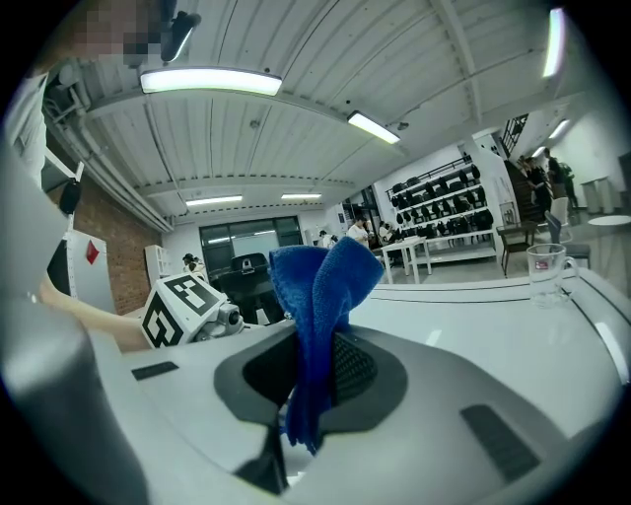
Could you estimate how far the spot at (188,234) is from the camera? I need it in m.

3.45

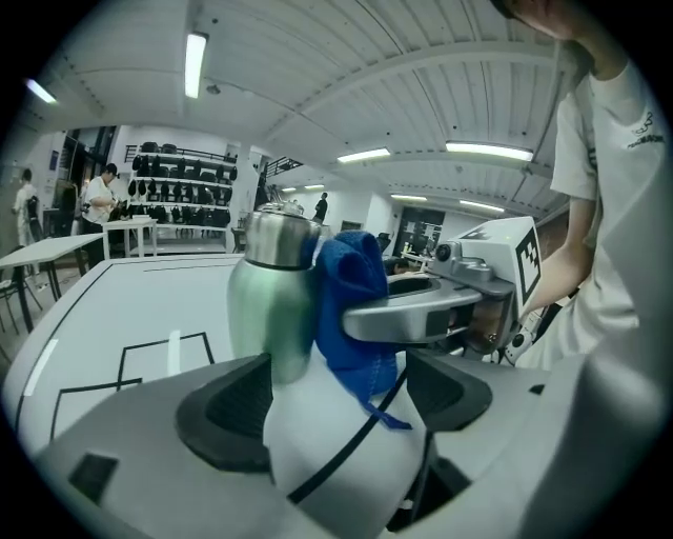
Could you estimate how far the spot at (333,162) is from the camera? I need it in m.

3.77

